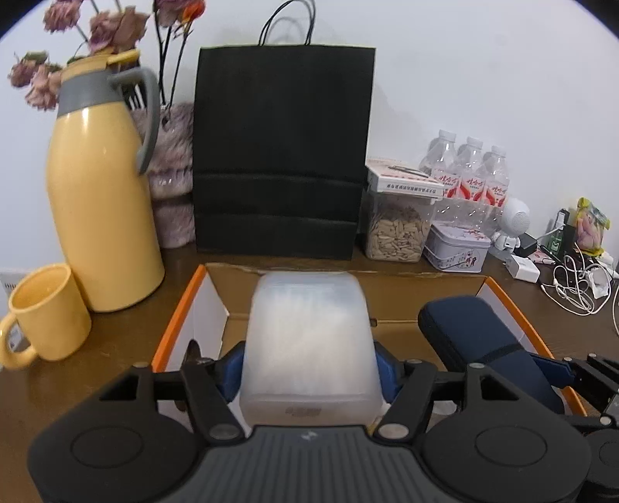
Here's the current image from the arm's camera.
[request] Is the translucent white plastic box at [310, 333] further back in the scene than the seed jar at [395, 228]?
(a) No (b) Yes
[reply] a
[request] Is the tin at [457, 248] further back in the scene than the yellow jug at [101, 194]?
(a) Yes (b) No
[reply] a
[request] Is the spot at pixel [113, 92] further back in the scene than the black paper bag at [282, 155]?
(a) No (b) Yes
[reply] a
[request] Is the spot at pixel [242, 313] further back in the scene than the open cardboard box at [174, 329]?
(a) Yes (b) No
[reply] a
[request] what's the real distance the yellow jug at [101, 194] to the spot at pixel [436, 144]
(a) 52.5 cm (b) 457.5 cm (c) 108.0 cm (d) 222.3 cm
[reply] a
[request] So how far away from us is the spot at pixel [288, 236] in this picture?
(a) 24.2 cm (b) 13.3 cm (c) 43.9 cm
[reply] c
